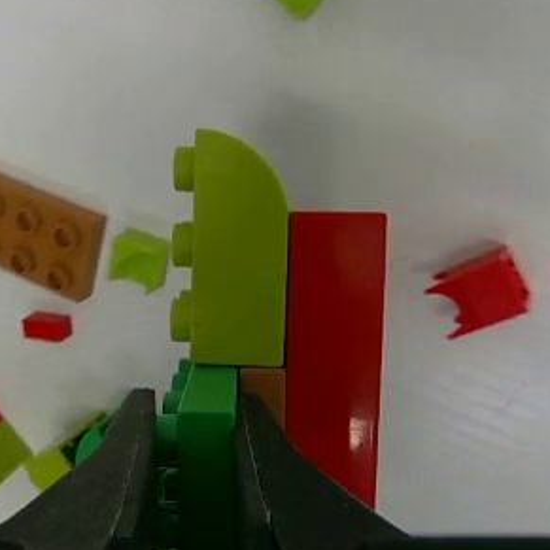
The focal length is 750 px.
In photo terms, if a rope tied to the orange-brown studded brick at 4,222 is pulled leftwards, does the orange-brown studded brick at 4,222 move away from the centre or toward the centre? away from the centre
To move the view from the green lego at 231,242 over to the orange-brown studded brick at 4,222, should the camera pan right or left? left
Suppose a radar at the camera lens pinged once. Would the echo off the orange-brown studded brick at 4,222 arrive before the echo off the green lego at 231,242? no
